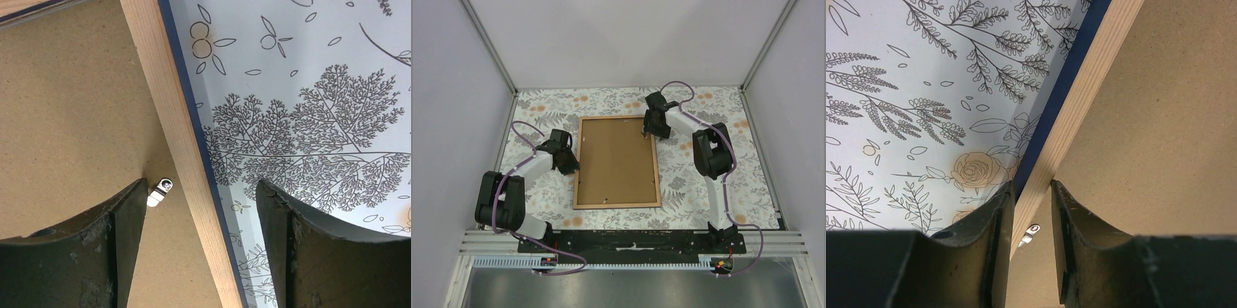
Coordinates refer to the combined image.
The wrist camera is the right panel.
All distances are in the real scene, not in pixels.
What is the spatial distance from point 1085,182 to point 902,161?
114 millimetres

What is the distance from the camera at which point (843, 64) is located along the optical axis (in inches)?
4.25

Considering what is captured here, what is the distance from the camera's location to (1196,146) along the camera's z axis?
188 mm

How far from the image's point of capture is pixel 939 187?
0.496 feet

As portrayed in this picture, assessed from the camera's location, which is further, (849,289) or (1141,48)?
(1141,48)

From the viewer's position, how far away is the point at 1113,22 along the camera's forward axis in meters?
0.114

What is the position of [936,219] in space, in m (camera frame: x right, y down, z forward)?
(-0.064, 0.042, 0.163)

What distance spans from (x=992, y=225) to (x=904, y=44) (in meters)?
0.089

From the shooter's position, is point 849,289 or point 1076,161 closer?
point 849,289

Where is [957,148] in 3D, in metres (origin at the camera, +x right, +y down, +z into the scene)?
(-0.044, -0.003, 0.142)

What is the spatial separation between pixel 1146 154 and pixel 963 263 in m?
0.159

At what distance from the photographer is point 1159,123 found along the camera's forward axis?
0.542 ft

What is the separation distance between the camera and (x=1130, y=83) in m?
0.144

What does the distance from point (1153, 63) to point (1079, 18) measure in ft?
0.165

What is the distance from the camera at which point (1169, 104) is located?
0.522 feet

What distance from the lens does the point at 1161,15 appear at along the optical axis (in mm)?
129

